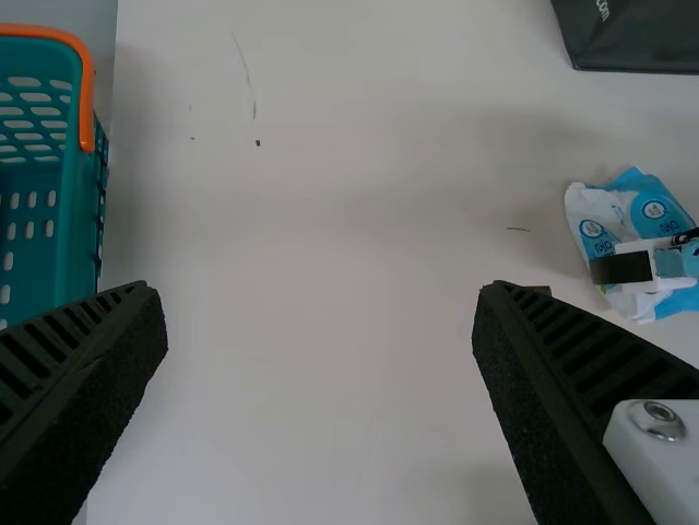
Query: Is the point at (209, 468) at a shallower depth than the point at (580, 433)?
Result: Nope.
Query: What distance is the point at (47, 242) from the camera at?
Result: 46.9 cm.
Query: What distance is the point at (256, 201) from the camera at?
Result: 37.2 cm.
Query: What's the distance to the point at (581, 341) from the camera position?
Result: 8.8 cm.
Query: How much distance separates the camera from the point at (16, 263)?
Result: 45.7 cm.
